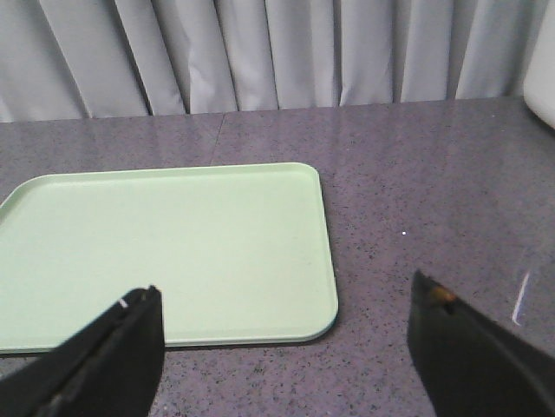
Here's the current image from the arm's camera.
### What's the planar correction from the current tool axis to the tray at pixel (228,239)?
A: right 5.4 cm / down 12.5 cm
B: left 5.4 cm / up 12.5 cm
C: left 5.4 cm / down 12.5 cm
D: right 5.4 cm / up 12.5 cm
C: left 5.4 cm / down 12.5 cm

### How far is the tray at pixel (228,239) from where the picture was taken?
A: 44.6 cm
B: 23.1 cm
A: 44.6 cm

